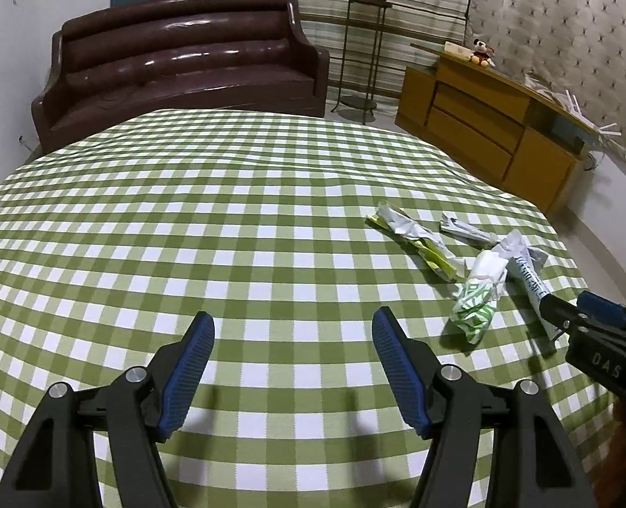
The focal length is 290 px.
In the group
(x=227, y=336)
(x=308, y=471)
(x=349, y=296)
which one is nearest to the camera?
(x=308, y=471)

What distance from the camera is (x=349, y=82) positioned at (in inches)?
72.37

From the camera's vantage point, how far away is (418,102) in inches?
65.44

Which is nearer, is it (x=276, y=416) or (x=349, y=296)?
(x=276, y=416)

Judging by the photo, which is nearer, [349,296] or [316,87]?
[349,296]

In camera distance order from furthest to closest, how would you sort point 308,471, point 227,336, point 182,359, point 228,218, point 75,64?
point 75,64, point 228,218, point 227,336, point 308,471, point 182,359

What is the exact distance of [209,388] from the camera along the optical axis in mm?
131

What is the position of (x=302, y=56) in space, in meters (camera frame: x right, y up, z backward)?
(-0.048, 1.274, -1.580)

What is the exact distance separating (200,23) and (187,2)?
198mm

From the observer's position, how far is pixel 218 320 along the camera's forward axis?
162 millimetres

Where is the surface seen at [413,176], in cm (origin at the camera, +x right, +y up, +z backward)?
(11.8, 8.9, -31.8)

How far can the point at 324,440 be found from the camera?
0.119 m

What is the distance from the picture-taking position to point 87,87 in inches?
45.04

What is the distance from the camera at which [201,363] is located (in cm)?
9.3

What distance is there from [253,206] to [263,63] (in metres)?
1.906

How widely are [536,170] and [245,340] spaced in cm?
156.0

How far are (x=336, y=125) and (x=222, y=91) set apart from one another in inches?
49.32

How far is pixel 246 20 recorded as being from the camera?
4.894 feet

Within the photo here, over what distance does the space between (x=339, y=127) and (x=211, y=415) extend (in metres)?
0.409

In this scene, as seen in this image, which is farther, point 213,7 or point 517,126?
point 213,7

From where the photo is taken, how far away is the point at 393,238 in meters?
0.227

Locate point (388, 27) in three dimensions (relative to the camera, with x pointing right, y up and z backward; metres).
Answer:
(0.574, 1.591, -1.559)

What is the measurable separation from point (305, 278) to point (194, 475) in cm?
13.6
